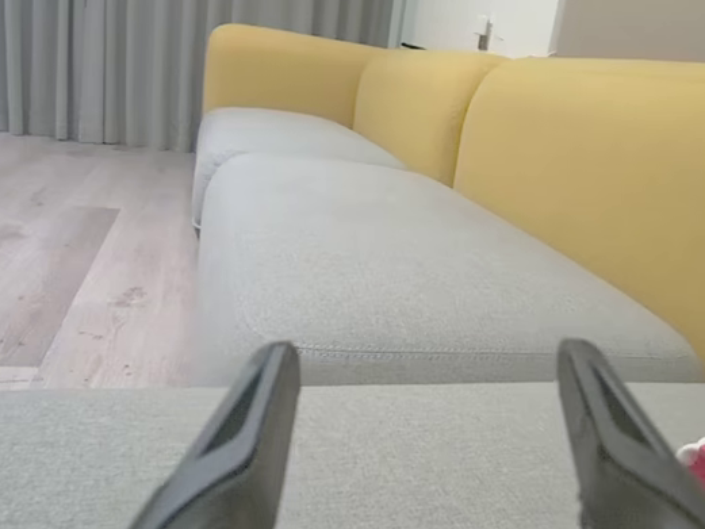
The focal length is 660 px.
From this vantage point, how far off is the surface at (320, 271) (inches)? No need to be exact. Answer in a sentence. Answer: Along the camera's viewing axis, the surface at (320, 271) is 30 inches out.
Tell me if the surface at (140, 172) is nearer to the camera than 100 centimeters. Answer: no
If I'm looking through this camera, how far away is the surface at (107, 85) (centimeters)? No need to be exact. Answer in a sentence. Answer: The z-distance from the camera to the surface at (107, 85) is 354 centimeters.
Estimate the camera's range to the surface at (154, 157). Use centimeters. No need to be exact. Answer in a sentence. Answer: The surface at (154, 157) is at a depth of 340 centimeters.
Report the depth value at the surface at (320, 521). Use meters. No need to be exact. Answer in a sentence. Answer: The range from the camera to the surface at (320, 521) is 0.30 meters.
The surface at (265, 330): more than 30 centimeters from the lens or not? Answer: yes
